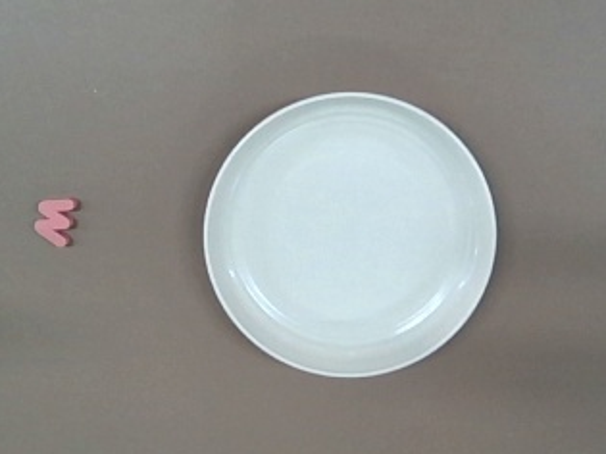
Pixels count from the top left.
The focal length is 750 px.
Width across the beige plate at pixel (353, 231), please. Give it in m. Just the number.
0.200
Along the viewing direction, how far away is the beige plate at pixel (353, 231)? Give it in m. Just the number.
0.523
